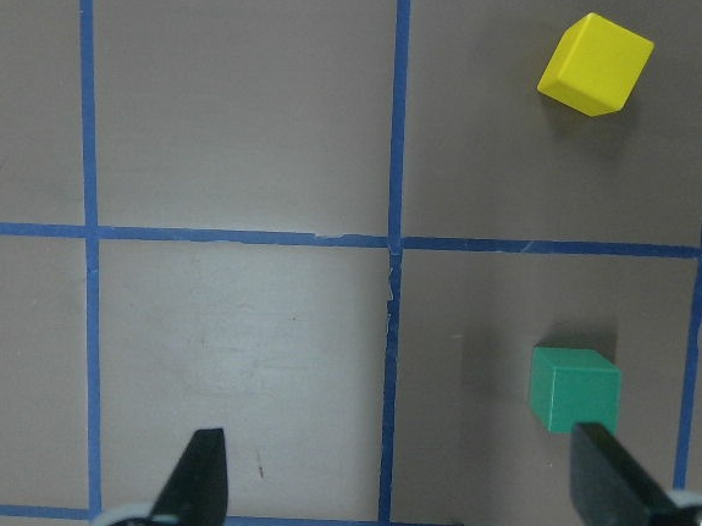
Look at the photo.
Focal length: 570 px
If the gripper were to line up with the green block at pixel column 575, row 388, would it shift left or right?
right
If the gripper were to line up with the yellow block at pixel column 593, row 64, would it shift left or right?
right
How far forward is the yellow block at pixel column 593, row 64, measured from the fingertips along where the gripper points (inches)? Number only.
9.4
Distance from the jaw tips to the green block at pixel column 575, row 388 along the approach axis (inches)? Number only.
9.3
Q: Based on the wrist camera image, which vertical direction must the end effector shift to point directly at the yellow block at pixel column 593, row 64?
up
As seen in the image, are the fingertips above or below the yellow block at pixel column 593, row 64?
below
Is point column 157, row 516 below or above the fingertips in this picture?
below
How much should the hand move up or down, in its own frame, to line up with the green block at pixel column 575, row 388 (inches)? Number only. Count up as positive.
-3.1
